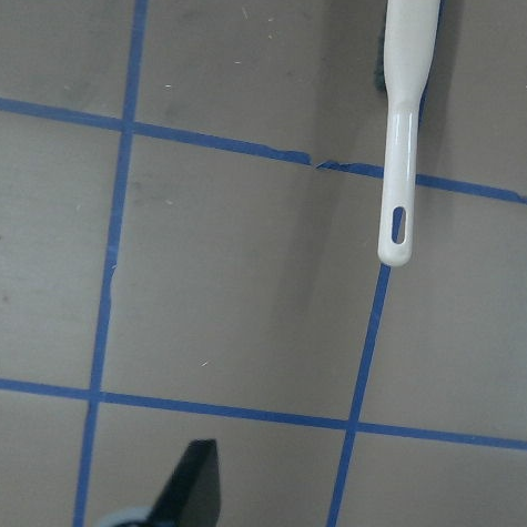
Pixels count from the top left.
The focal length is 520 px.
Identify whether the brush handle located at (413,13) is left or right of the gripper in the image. right
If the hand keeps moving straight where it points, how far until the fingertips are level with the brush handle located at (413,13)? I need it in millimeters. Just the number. 241
